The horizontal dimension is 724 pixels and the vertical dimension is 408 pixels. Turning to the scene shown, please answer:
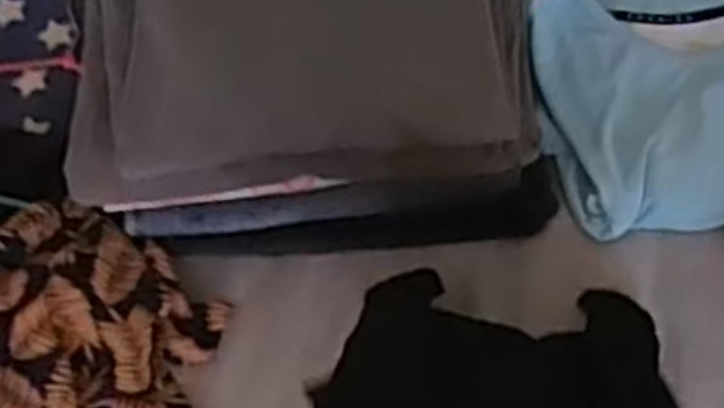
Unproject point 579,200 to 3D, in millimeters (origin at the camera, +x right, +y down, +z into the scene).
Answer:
(157, -3, 796)

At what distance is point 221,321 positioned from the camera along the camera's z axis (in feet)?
2.62

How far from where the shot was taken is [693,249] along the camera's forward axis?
2.573 ft

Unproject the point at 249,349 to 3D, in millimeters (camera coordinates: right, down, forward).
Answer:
(-77, 102, 798)

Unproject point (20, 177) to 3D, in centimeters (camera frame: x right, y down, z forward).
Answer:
(-24.5, -1.8, 86.3)

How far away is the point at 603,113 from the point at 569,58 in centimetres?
5.3

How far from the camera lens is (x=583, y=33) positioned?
0.84m

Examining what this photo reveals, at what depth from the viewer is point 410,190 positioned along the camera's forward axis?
746 millimetres

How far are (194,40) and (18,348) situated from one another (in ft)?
0.77

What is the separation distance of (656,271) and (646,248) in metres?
0.02

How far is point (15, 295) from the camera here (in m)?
0.78

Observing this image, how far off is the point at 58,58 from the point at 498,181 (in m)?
0.37

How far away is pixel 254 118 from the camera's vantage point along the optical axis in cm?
73.6

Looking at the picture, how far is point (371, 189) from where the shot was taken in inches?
29.36

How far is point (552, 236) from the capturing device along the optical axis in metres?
0.80

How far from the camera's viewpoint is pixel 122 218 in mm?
799

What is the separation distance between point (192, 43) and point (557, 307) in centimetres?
30.1

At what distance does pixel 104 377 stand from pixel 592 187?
14.23 inches
